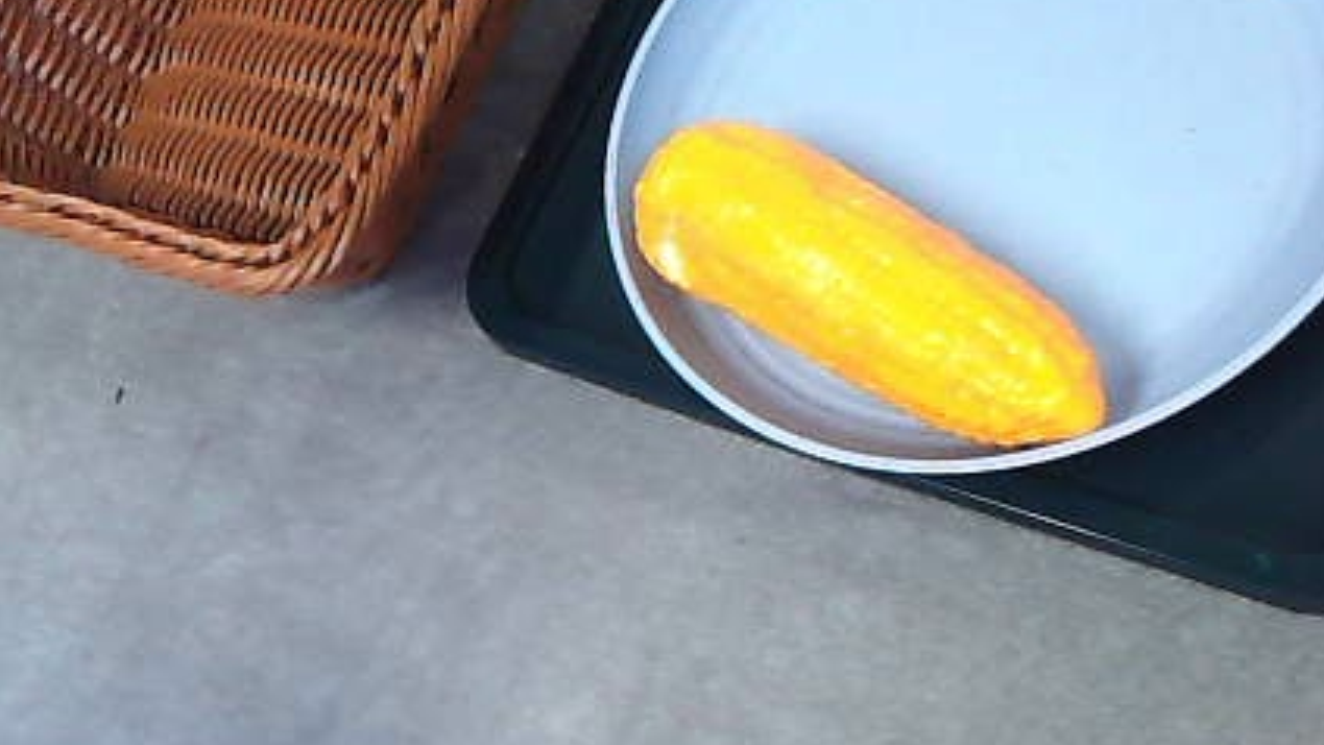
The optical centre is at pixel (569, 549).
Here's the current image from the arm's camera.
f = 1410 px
**How is the corn positioned relative to the camera? Give its x, y, z in inches, where the axes are x right, y down, z forward.**
2.8, -2.5, 13.1

